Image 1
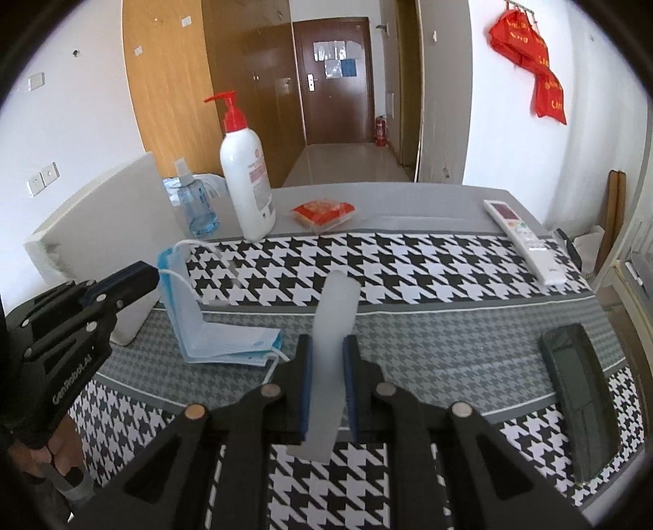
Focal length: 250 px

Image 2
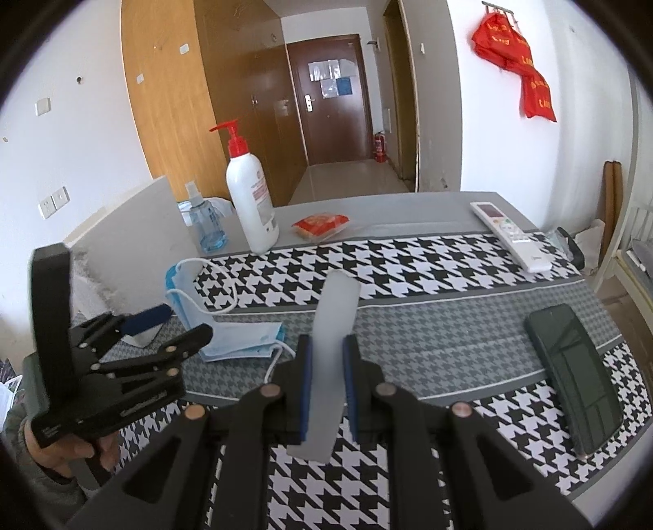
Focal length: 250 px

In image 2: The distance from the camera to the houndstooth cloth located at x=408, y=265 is 11.6 inches.
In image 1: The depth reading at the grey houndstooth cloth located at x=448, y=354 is 7.3 inches.
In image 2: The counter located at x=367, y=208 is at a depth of 17.0 inches.
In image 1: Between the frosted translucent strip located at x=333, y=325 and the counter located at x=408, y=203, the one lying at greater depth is the counter.
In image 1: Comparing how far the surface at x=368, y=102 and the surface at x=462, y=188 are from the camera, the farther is the surface at x=368, y=102.
